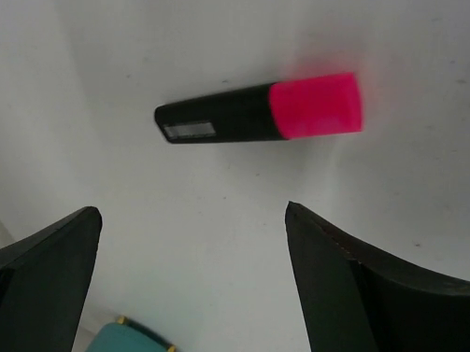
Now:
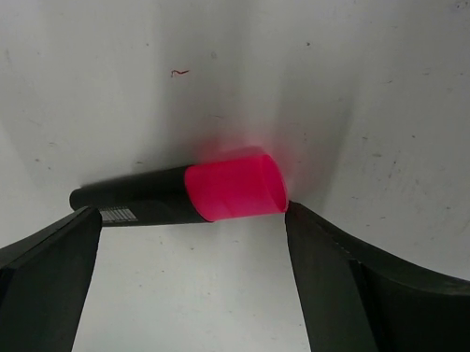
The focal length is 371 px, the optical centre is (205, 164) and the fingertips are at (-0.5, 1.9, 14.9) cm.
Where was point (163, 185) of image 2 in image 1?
[247, 101]
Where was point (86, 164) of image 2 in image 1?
[175, 81]
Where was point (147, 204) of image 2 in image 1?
[228, 119]
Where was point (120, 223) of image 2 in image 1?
[197, 139]
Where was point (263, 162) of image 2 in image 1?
[348, 82]
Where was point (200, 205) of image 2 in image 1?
[280, 123]
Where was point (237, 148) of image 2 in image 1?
[326, 69]
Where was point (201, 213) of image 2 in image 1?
[280, 131]
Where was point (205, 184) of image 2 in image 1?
[287, 102]
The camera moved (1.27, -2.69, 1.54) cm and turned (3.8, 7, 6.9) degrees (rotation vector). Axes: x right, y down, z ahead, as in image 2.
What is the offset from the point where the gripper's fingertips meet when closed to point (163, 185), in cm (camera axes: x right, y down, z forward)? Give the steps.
Match in image 1: (247, 101)
Lens distortion: small
With the camera's turn undone = (247, 101) rotated by (-3.8, -7, -6.9) degrees = (195, 124)
Disparity in y = 124 - 185 = -61 px
Pixels from centre = 124 - 164 = -40 px
Depth = (focal length · move down - pixels from centre · move ahead) / disparity = (371 · (-2.69) - (-40) · 1.54) / (-61) = (-997.99 - (-61.6)) / (-61) = -936.39 / (-61) = 15.4 cm
Right of the camera = (x - centre x) · depth / focal length = (163 - 205) · 15.4 / 371 = -1.7 cm
Down from the camera = (y - centre y) · depth / focal length = (185 - 164) · 15.4 / 371 = 0.9 cm
From the fingertips = (right, down, depth) - fingertips = (-1.7, 0.9, 15.4) - (-0.5, 1.9, 14.9) = (-1.2, -1.0, 0.5) cm
If I closed now, would that point be between the fingertips? maybe
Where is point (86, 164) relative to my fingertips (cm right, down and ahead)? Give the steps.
Match in image 1: (175, 81)
Lens distortion: small
With the camera's turn undone = (175, 81) rotated by (-3.8, -7, -6.9) degrees = (121, 112)
Disparity in y = 112 - 164 = -52 px
Pixels from centre = 112 - 164 = -52 px
Depth = (focal length · move down - pixels from centre · move ahead) / disparity = (371 · (-2.69) - (-52) · 1.54) / (-52) = (-997.99 - (-80.08)) / (-52) = -917.91 / (-52) = 17.7 cm
Right of the camera = (x - centre x) · depth / focal length = (86 - 205) · 17.7 / 371 = -5.7 cm
Down from the camera = (y - centre y) · depth / focal length = (164 - 164) · 17.7 / 371 = 0.0 cm
From the fingertips = (right, down, depth) - fingertips = (-5.7, 0.0, 17.7) - (-0.5, 1.9, 14.9) = (-5.2, -1.9, 2.8) cm
If I closed now, would that point be between the fingertips? no
